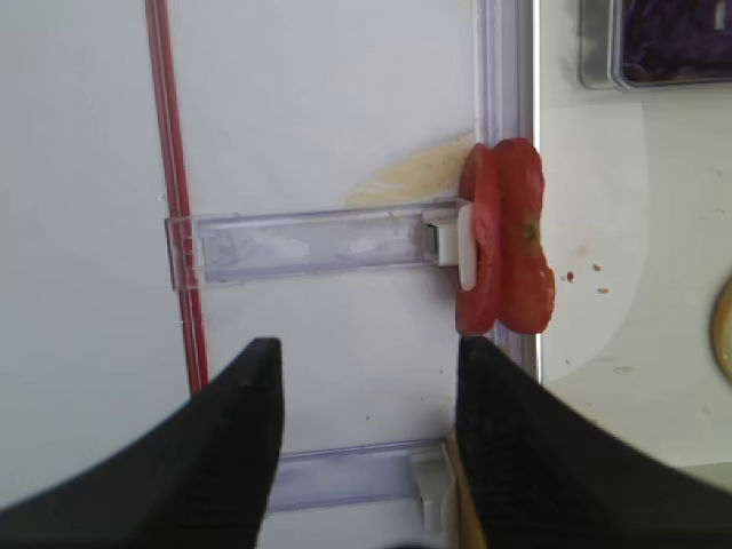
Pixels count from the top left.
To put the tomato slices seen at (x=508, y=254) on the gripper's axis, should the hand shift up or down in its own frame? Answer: down
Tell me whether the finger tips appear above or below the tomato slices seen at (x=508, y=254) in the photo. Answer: below
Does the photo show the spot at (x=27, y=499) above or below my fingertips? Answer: below
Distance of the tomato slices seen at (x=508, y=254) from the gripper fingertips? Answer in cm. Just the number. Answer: 15.0
